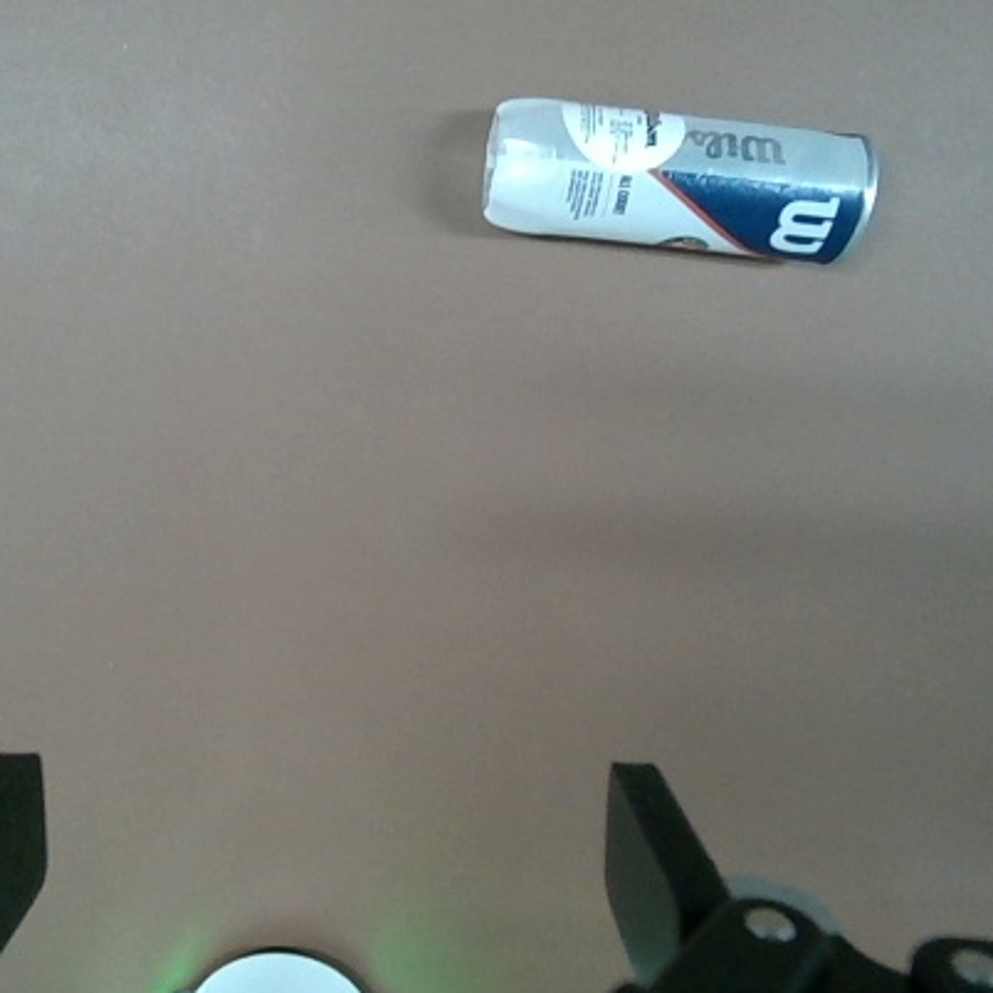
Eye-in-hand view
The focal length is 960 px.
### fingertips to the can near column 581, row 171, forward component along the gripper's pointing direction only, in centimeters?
Approx. 38cm

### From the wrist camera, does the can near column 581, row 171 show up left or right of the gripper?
Right

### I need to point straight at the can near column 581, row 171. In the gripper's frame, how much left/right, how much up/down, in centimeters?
Right by 12cm, up by 19cm

